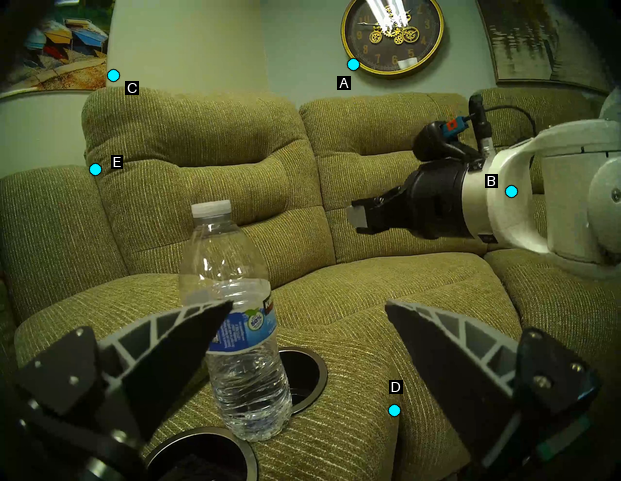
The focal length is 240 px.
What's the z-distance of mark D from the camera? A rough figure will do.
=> Somewhere near 235 mm.
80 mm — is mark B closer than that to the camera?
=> No
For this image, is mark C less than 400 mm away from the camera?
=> No
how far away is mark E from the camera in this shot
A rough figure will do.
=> The camera is 526 mm from mark E.
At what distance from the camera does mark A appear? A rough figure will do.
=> Close to 1328 mm.
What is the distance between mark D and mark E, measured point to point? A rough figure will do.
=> About 807 mm apart.
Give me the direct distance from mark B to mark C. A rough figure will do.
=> 1260 mm
